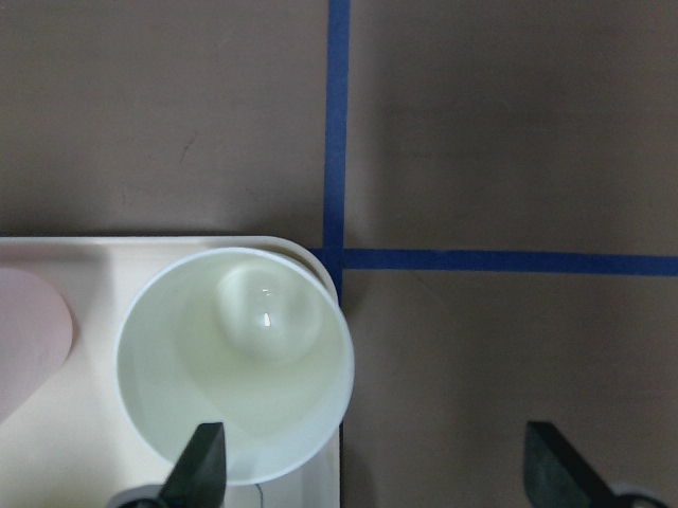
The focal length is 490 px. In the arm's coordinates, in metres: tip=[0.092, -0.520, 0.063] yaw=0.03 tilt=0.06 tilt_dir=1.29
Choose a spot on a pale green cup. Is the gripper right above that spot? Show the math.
Pale green cup: pixel (235, 361)
Spot straight below the gripper: (366, 365)
Error right in the image ≈ -0.060 m
Error up in the image ≈ 0.006 m
Image right, in the arm's axes = (cos(yaw), sin(yaw)) = (cos(0.03), sin(0.03)) = (1.000, 0.030)
Image up, in the arm's axes = (-sin(yaw), cos(yaw)) = (-0.030, 1.000)
Move = error right × image right + error up × image up = -0.060 × (1.000, 0.030) + 0.006 × (-0.030, 1.000) = (-0.060, 0.004) m
Goal = tip + move = (0.092, -0.520) + (-0.060, 0.004) = (0.032, -0.516) m
Length of the move = √((-0.060)² + 0.004²) = 0.060 m
Lined up (within 0.02 m)? 0.060 ≥ 0.02, so no
